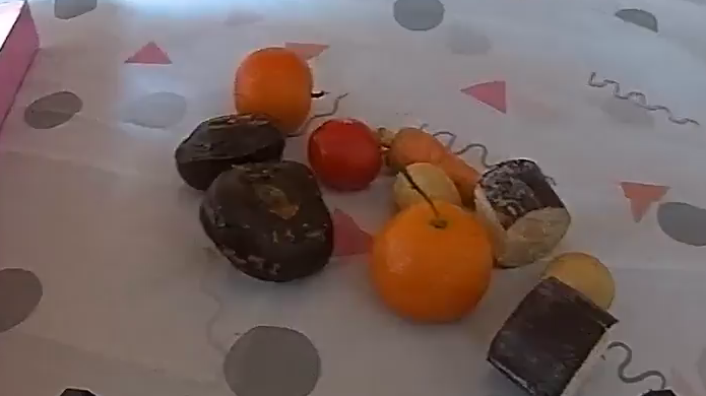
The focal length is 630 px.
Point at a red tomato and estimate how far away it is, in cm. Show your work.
Location: (342, 152)
Opposite edges: (308, 154), (382, 154)
Size in pixels = 382 - 308 = 74 px
Actual size ≈ 3.0 cm
Distance = focal length × actual size / size in pixels = 630 × 3.0 / 74 = 25.5 cm
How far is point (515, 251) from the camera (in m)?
0.222
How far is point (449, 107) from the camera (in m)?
0.305
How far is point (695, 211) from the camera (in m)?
0.257
